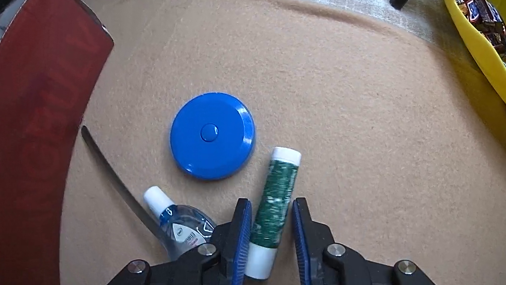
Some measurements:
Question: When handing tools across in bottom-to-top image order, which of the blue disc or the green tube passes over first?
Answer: the green tube

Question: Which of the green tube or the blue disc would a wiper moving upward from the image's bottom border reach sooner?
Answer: the green tube

